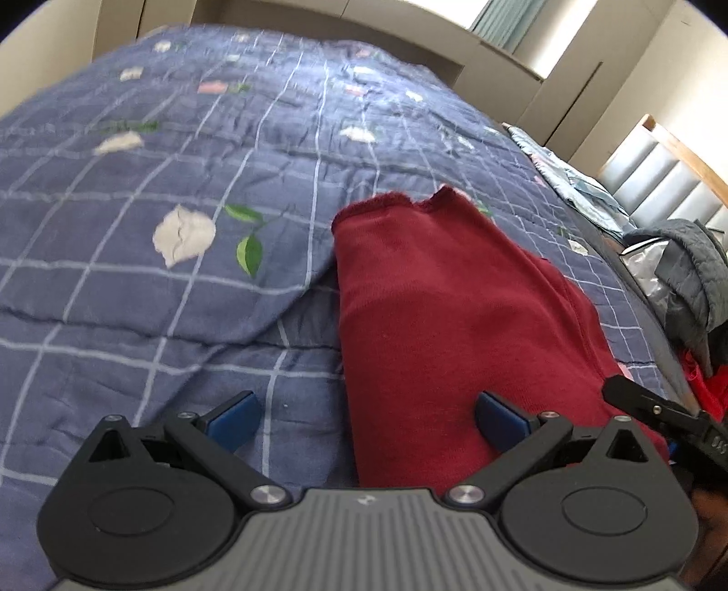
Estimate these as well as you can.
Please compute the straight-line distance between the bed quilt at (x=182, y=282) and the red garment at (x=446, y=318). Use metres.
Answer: The straight-line distance between the bed quilt at (x=182, y=282) and the red garment at (x=446, y=318) is 0.144 m.
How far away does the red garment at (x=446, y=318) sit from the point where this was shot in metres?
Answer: Relative to the camera, the red garment at (x=446, y=318) sits at a depth of 0.163 m.
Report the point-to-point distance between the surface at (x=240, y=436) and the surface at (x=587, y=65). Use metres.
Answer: In the real scene, the surface at (x=240, y=436) and the surface at (x=587, y=65) are separated by 2.346 m, point to point.
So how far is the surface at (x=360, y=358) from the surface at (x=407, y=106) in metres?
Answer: The estimated distance from the surface at (x=407, y=106) to the surface at (x=360, y=358) is 0.584 m.
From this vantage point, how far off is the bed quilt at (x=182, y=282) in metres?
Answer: The distance between the camera and the bed quilt at (x=182, y=282) comes out to 0.168 m.
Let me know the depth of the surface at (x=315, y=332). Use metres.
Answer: The camera sees the surface at (x=315, y=332) at a depth of 0.192 m.
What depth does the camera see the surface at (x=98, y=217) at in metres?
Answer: The surface at (x=98, y=217) is at a depth of 0.166 m.
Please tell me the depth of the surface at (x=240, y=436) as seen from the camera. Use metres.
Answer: Measured from the camera, the surface at (x=240, y=436) is 0.115 m away.
